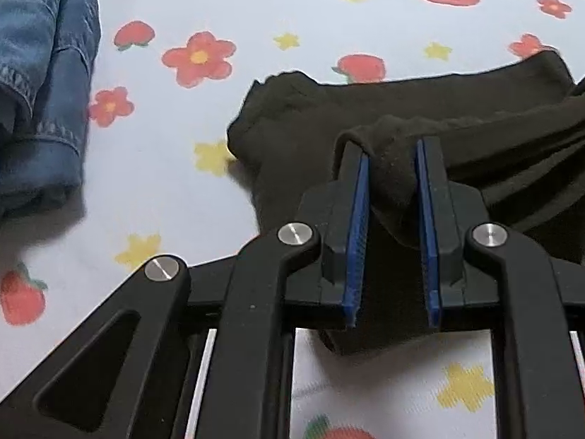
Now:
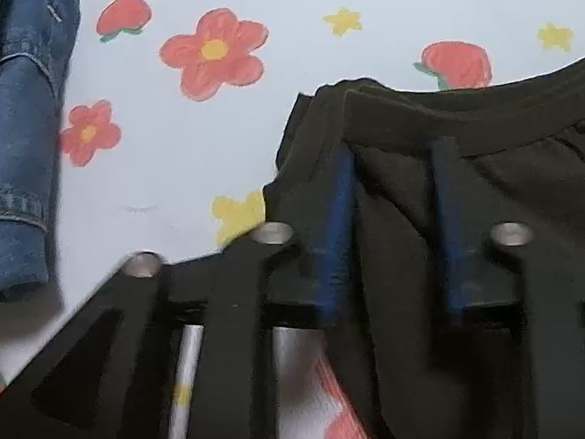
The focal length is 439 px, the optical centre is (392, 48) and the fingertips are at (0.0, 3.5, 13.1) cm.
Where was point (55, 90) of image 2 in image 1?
[89, 76]
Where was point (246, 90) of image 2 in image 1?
[220, 82]
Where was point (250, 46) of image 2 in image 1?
[223, 55]
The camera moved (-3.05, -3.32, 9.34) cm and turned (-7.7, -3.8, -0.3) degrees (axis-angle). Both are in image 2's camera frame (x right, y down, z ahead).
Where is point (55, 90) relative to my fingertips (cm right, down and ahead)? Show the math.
Match in image 1: (89, 76)
Lens distortion: significant, but it mostly cancels in the depth
Corrected for the turn = (89, 76) rotated by (7.7, 3.8, 0.3) degrees = (130, 16)
Disparity in x = 130 - 55 = 75 px
Pixels from centre = 130 - 392 = -262 px
Depth = (focal length * move right - pixels from centre * move ahead) / disparity = (439 * (-3.05) - (-262) * 9.34) / 75 = (-1338.95 - (-2447.08)) / 75 = 1108.13 / 75 = 14.8 cm
Right of the camera ~ -14.6 cm
Down from the camera ~ 1.8 cm
Offset = (right, down, depth) - fingertips = (-14.6, 1.8, 14.8) - (0.0, 3.5, 13.1) = (-14.6, -1.7, 1.7) cm
Between the fingers? no
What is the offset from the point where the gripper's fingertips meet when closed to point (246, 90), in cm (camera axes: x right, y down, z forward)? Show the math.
Match in image 1: (220, 82)
Lens distortion: small
Corrected for the turn = (220, 82) rotated by (7.7, 3.8, 0.3) degrees = (253, 22)
Disparity in y = 22 - 90 = -68 px
Pixels from centre = 22 - 48 = -26 px
Depth = (focal length * move down - pixels from centre * move ahead) / disparity = (439 * (-3.32) - (-26) * 9.34) / (-68) = (-1457.48 - (-242.84)) / (-68) = -1214.64 / (-68) = 17.9 cm
Right of the camera ~ -6.2 cm
Down from the camera ~ 1.8 cm
Offset = (right, down, depth) - fingertips = (-6.2, 1.8, 17.9) - (0.0, 3.5, 13.1) = (-6.2, -1.7, 4.8) cm
Between the fingers? no
